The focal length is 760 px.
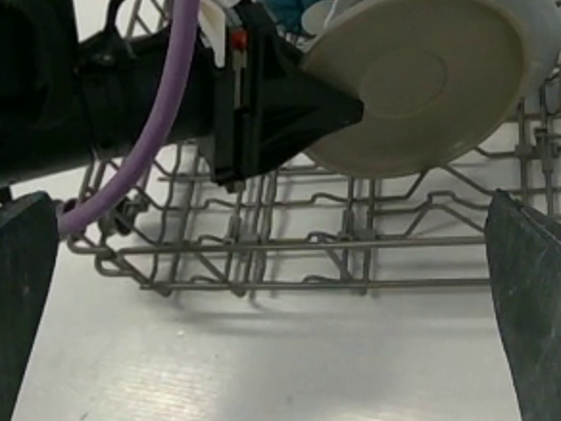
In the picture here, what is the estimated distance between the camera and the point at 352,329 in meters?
0.485

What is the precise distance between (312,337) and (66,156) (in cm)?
21.2

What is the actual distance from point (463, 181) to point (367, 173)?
71mm

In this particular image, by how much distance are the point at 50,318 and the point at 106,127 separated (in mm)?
266

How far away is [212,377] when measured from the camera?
1.656ft

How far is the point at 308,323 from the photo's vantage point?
0.498m

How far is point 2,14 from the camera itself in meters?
0.292

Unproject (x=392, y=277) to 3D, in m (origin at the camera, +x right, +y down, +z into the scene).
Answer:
(0.072, 0.042, 0.491)

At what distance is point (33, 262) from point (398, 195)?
0.391 metres

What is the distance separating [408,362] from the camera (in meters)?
0.464

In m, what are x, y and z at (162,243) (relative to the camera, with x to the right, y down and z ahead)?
(-0.086, 0.023, 0.559)

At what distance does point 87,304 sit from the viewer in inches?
22.28

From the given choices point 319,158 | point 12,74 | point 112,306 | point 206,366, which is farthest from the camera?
point 112,306

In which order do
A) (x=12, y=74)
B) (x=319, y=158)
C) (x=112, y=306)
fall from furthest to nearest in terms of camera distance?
(x=112, y=306)
(x=319, y=158)
(x=12, y=74)

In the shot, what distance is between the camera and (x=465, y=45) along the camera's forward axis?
0.409 meters

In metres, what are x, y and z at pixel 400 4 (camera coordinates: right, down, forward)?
(0.062, -0.106, 0.380)

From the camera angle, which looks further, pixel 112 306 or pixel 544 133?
pixel 112 306

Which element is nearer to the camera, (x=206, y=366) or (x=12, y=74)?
(x=12, y=74)

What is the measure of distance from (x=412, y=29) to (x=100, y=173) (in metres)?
0.233

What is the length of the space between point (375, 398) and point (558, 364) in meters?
0.361

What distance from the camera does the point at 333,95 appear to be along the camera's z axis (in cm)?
41.3

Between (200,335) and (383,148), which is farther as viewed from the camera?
(200,335)

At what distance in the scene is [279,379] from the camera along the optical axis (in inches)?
19.22
